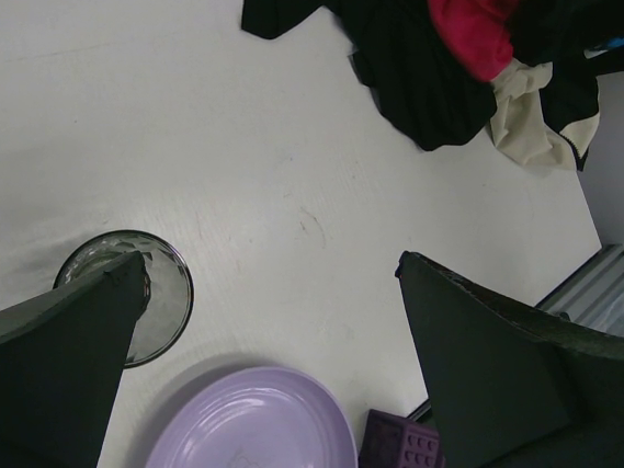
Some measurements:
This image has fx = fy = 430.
how much left or right till im lined up with the cloth at (x=468, y=18)
(Unit: centimeters) Leave out the unit. Use signs: + is left.
-20.5
Determine if the end effector, advanced 90 centimetres along its pointing direction, would still be short of the cloth at (x=468, y=18).
no
